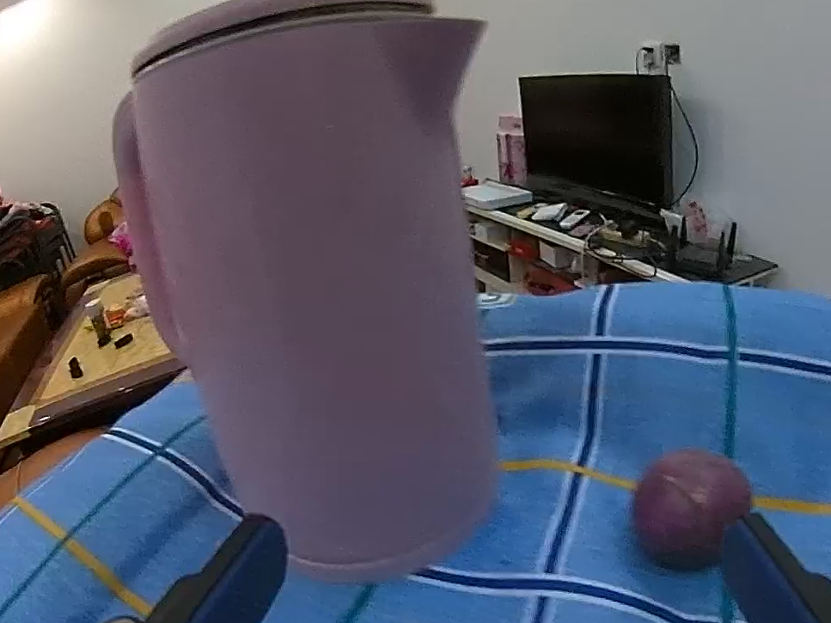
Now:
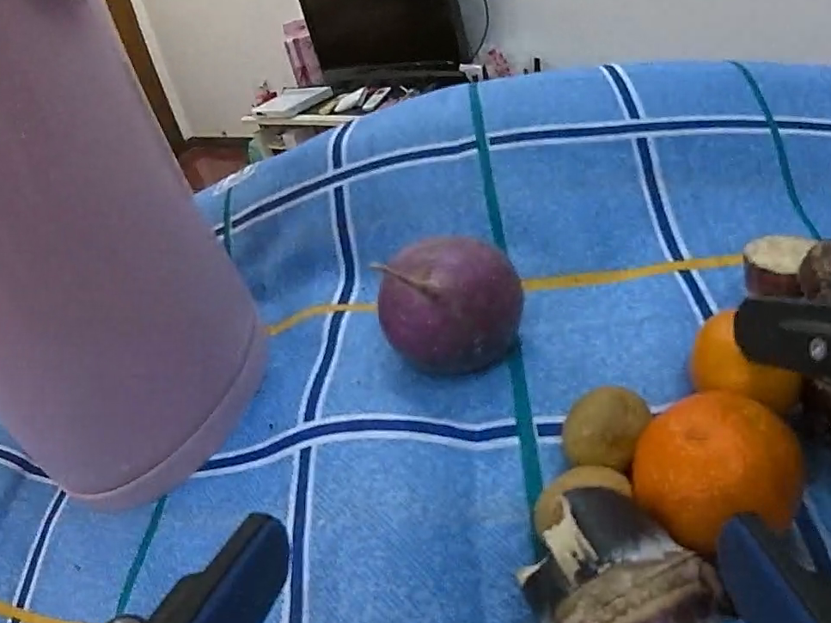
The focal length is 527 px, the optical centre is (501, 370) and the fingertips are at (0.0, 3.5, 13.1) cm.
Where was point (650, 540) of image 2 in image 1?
out of view
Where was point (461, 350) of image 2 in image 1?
[694, 551]
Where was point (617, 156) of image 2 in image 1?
out of view
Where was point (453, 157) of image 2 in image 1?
[704, 361]
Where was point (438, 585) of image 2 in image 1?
out of view
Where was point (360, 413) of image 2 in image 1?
[598, 581]
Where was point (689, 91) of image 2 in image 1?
out of view
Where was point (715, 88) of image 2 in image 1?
out of view
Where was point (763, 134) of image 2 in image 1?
out of view
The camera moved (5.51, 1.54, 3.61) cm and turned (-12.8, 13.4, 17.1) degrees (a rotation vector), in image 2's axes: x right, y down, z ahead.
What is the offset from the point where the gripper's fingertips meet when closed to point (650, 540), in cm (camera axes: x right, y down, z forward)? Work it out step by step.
Match in image 1: out of view, so can't triangulate
Estimated depth: about 10.6 cm
Right of the camera: about 3.2 cm
Down from the camera: about 3.7 cm
Offset = (right, down, depth) - fingertips = (3.2, 3.7, 10.6) - (0.0, 3.5, 13.1) = (3.2, 0.2, -2.5) cm
Between the fingers? maybe
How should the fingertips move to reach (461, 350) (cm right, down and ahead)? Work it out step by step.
Match in image 1: (694, 551)
Lens distortion: too large to triangulate
Estimated depth: about 17.6 cm
Right of the camera = (x - centre x) * depth / focal length = (461 - 501) * 17.6 / 527 = -1.3 cm
Down from the camera = (y - centre y) * depth / focal length = (350 - 370) * 17.6 / 527 = -0.7 cm
Offset = (right, down, depth) - fingertips = (-1.3, -0.7, 17.6) - (0.0, 3.5, 13.1) = (-1.3, -4.2, 4.5) cm
Between the fingers? no
